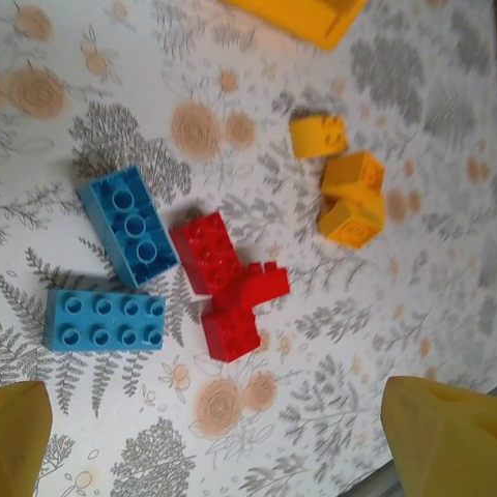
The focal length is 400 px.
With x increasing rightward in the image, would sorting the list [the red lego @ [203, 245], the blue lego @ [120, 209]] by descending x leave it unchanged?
yes

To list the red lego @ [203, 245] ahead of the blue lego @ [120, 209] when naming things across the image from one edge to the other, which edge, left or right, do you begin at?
right

